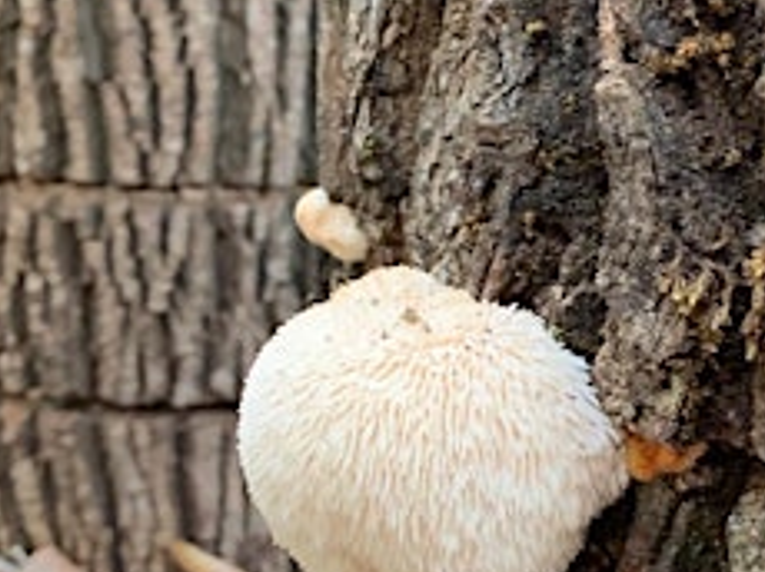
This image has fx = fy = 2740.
The distance between the lens and the lion's mane mushroom at pixel [427, 450] is 0.78 meters.
The Euclidean distance from the lion's mane mushroom at pixel [427, 450] to the spot at pixel [231, 84] measures 0.67 meters.
The depth at the spot at pixel [154, 281] is 1.41 meters.
Measured from the camera, the spot at pixel [547, 147] is 0.81 meters away.
The spot at pixel [281, 44] sits 1.42 meters from the camera.
The camera's distance to the spot at pixel [231, 84] comes out to 1.41 meters.
The real-world distance between the spot at pixel [281, 44] and the spot at pixel [547, 147] is approximately 0.64 meters.
